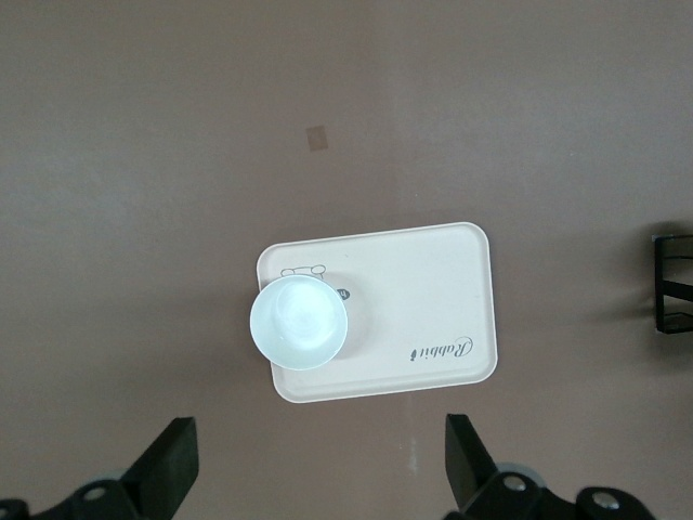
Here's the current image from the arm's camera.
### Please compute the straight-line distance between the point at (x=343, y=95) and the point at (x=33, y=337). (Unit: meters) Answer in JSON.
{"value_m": 0.536}

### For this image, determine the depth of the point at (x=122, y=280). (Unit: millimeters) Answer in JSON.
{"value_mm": 565}

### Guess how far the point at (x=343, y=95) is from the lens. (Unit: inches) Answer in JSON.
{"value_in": 21.0}

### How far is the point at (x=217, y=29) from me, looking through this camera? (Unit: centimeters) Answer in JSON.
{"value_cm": 52.5}

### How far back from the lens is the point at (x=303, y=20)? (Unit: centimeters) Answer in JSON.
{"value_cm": 52.3}

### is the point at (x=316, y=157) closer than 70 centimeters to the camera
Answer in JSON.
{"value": true}

